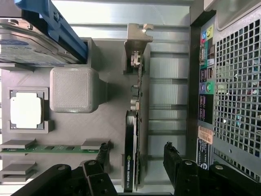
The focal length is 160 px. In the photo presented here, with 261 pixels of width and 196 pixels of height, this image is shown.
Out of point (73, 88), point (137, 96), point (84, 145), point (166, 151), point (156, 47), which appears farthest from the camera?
point (156, 47)

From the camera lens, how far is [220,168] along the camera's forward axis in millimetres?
95

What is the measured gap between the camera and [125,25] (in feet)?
0.794

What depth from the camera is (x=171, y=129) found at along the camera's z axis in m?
0.250

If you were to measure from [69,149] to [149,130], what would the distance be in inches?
4.70

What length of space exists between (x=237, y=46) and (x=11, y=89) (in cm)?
28.2

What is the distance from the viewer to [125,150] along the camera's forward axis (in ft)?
0.551

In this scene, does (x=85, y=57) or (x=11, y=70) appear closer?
(x=85, y=57)

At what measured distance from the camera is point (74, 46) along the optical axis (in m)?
0.159

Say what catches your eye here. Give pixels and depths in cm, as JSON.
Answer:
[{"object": "silver end bracket", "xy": [137, 37], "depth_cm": 11.8}, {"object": "gpu", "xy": [133, 135], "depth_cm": 16.5}]

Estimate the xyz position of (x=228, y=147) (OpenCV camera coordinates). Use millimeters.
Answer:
(101, 49, 163)

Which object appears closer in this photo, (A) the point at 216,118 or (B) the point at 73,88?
(B) the point at 73,88

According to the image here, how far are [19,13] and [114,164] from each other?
216 mm

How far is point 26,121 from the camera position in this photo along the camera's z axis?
222 millimetres

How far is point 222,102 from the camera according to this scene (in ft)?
0.582

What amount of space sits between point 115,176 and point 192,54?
0.213 m

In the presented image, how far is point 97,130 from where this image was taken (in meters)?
0.241

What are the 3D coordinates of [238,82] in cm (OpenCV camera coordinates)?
(10.3, -1.6, 15.1)
